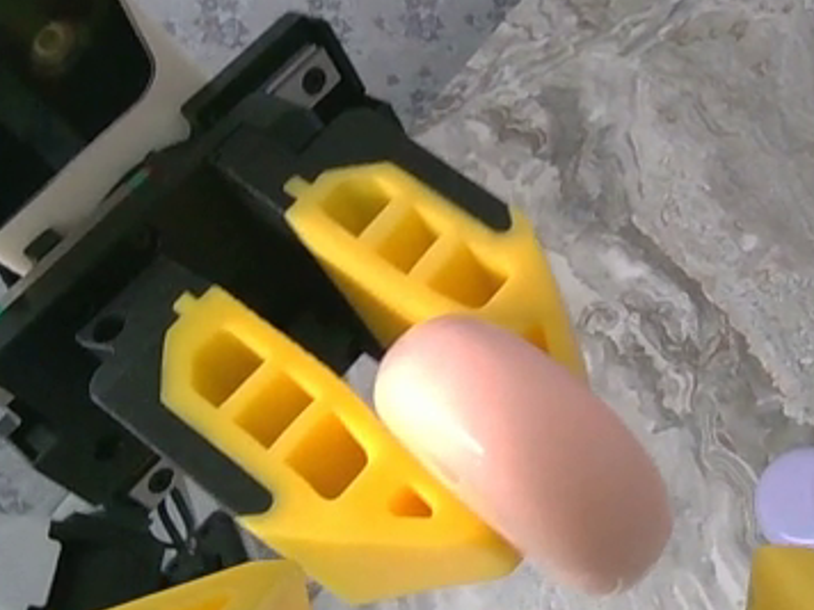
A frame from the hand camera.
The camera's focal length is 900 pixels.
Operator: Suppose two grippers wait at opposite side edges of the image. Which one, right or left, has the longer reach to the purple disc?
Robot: left
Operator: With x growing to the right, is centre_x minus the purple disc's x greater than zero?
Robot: no
